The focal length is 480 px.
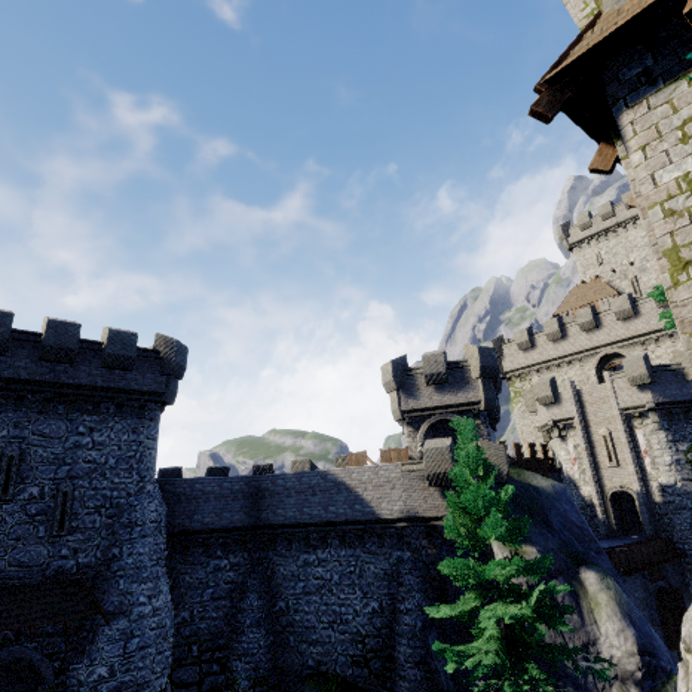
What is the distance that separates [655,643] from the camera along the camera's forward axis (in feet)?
65.0

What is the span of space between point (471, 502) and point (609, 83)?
49.6 feet

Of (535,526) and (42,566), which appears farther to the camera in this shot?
(535,526)

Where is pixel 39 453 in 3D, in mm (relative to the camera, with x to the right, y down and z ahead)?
(-12868, 4466, 20055)

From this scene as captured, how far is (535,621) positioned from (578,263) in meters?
48.5

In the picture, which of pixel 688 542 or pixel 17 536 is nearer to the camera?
pixel 17 536

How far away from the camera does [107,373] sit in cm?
2216

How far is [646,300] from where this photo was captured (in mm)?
37598

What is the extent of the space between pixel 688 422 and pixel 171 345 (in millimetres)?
33563

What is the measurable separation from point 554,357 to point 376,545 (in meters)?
27.0

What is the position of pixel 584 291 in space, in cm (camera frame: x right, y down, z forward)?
(2657, -617, 5305)

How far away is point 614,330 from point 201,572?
35.2 metres

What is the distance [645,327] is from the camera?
37.5 metres

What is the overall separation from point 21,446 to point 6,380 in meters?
2.77

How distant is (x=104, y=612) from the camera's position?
63.0ft

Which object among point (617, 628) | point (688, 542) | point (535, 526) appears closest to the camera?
point (617, 628)

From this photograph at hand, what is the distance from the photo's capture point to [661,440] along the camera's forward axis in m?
32.6

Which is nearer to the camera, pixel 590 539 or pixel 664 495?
pixel 590 539

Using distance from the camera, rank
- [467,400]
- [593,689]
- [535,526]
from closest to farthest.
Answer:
1. [593,689]
2. [535,526]
3. [467,400]

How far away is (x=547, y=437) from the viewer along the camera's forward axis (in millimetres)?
40558

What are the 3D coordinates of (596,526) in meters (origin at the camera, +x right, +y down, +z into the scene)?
(17.93, 12.85, 34.99)

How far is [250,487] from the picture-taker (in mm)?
26418

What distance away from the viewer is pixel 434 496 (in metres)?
23.2
